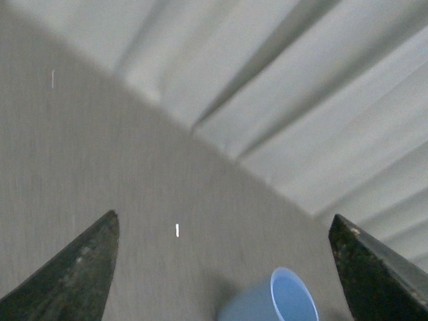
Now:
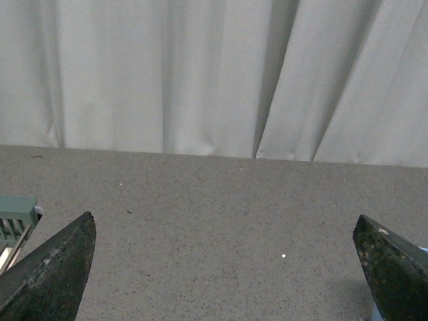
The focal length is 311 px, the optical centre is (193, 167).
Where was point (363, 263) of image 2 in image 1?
on the gripper
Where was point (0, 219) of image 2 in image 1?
out of view
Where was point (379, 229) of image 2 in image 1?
on the gripper
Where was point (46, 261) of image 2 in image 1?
on the gripper
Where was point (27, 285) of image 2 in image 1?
on the gripper
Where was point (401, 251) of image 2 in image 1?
on the gripper
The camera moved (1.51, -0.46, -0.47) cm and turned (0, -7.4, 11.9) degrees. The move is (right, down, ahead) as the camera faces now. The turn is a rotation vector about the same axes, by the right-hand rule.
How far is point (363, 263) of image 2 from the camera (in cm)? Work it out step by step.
In image 1: it moves with the camera, so can't triangulate
Depth by eye ≈ 9.4 cm
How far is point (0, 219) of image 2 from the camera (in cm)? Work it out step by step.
In image 1: out of view, so can't triangulate
Depth by eye ≈ 47.6 cm
